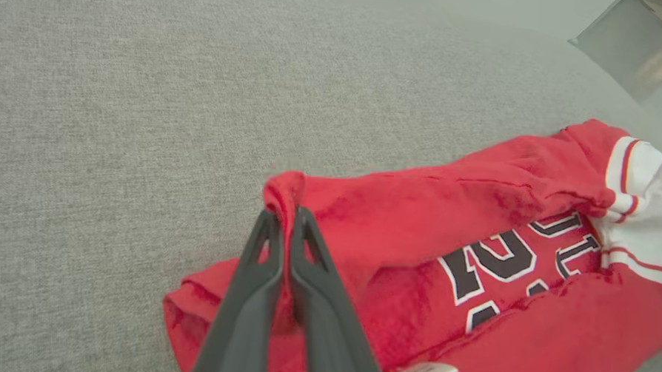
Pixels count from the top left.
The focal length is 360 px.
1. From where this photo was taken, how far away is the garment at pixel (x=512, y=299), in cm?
The garment at pixel (x=512, y=299) sits 22.0 centimetres from the camera.
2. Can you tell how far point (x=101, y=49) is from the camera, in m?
The z-distance from the camera to point (x=101, y=49) is 0.197 metres.
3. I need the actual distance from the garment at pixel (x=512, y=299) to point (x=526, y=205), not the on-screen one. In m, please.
The distance from the garment at pixel (x=512, y=299) to point (x=526, y=205) is 0.062 metres.
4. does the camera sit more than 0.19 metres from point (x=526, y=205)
Yep.
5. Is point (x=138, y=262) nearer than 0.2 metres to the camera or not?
Yep.
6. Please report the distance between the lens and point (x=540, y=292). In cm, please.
Measured from the camera, point (x=540, y=292) is 23.2 centimetres away.
